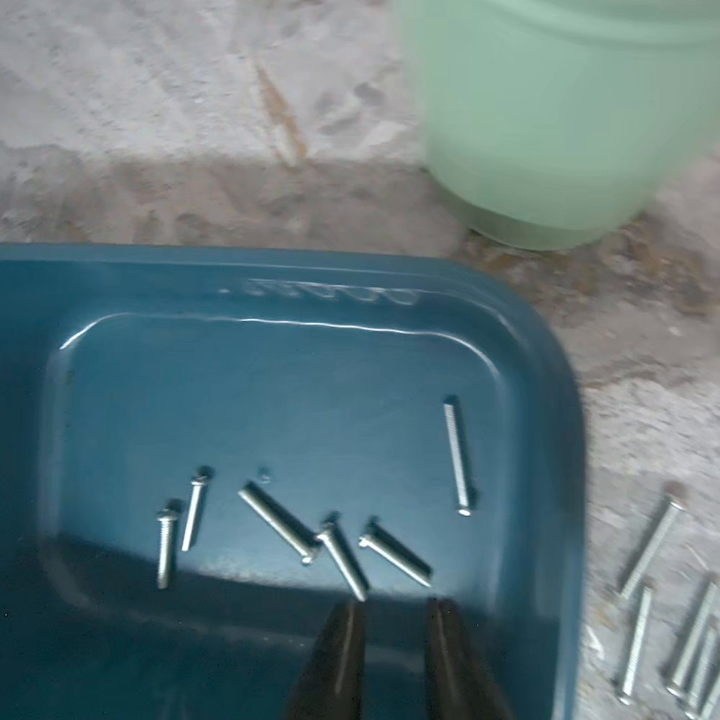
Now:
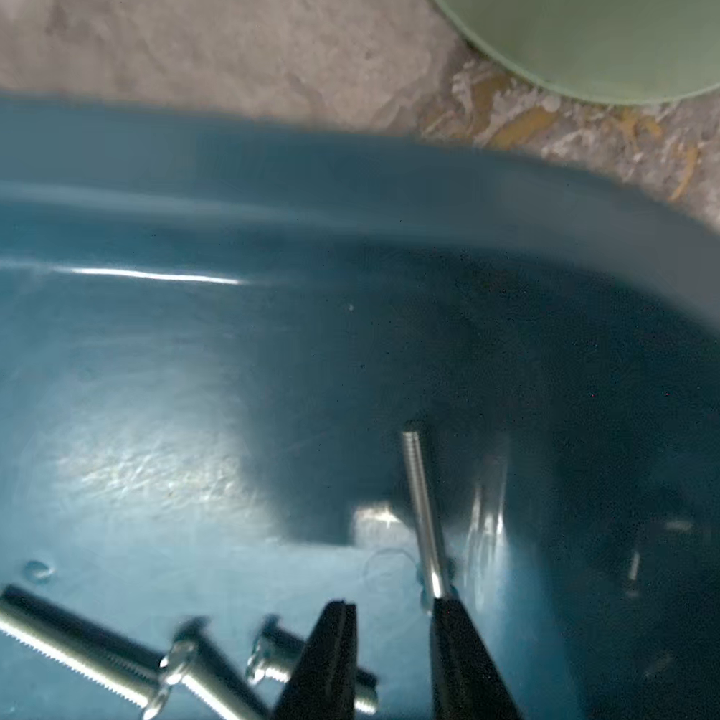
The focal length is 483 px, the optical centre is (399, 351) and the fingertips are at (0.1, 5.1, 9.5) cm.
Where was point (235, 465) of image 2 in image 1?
[361, 423]
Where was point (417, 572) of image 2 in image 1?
[453, 494]
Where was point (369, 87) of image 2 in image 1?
[430, 248]
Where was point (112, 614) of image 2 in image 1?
[294, 505]
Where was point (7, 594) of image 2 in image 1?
[249, 485]
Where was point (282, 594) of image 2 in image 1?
[379, 501]
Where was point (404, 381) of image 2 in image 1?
[445, 381]
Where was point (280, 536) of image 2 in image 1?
[381, 466]
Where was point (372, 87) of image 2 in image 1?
[431, 249]
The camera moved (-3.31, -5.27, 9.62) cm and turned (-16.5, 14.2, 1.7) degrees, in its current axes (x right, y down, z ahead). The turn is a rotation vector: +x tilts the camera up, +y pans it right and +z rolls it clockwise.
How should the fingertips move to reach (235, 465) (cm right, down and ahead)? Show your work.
In image 1: (361, 423)
Lens distortion: small
Corrected for the turn = (361, 423) rotated by (16.5, -14.2, -1.7) degrees = (235, 285)
Parallax in y = 285 − 465 = -180 px
Pixels from centre = 285 − 351 = -66 px
Depth = (focal length × move down − pixels from centre × move ahead) ÷ parallax = (483 × (-5.27) − (-66) × 9.62) ÷ (-180) = (-2545.41 − (-634.92)) ÷ (-180) = -1910.49 ÷ (-180) = 10.6 cm
Right of the camera = (x − centre x) × depth ÷ focal length = (235 − 399) × 10.6 ÷ 483 = -3.6 cm
Down from the camera = (y − centre y) × depth ÷ focal length = (465 − 351) × 10.6 ÷ 483 = 2.5 cm
Offset = (right, down, depth) − fingertips = (-3.6, 2.5, 10.6) − (0.1, 5.1, 9.5) = (-3.7, -2.6, 1.1) cm
Would closing now pinch that exact spot? no
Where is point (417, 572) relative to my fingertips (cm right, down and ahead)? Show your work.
In image 1: (453, 494)
Lens distortion: small
Corrected for the turn = (453, 494) rotated by (16.5, -14.2, -1.7) degrees = (334, 351)
Parallax in y = 351 − 572 = -221 px
Pixels from centre = 351 − 351 = 0 px
Depth = (focal length × move down − pixels from centre × move ahead) ÷ parallax = (483 × (-5.27) − 0 × 9.62) ÷ (-221) = (-2545.41 − 0) ÷ (-221) = -2545.41 ÷ (-221) = 11.5 cm
Right of the camera ≈ 0.4 cm
Down from the camera ≈ 4.9 cm
Offset = (right, down, depth) − fingertips = (0.4, 4.9, 11.5) − (0.1, 5.1, 9.5) = (0.3, -0.2, 2.0) cm
Would closing now pinch that exact spot? no
